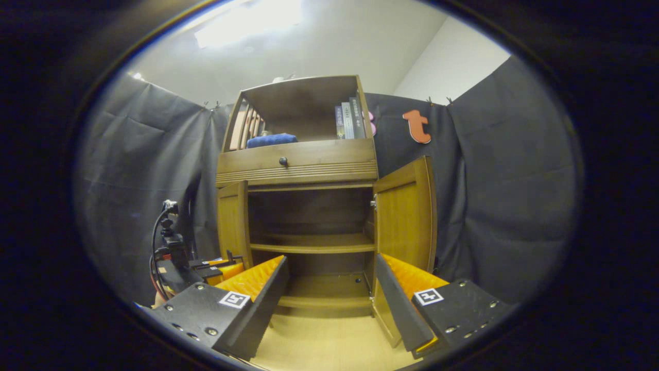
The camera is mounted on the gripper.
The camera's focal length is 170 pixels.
Farther one, pixel column 419, row 226 or the bare shelf at pixel column 314, row 242?
The bare shelf at pixel column 314, row 242
Farther one, the blue cloth at pixel column 270, row 140 or pixel column 455, row 238?
Pixel column 455, row 238
Farther one, pixel column 427, row 264 or the wooden shoe cabinet at pixel column 299, row 162?
The wooden shoe cabinet at pixel column 299, row 162
Farther one, pixel column 276, row 196 or pixel column 387, row 84?
Pixel column 387, row 84
Distance from the blue cloth at pixel column 270, row 140 to the bare shelf at pixel column 314, row 242?
About 432 mm
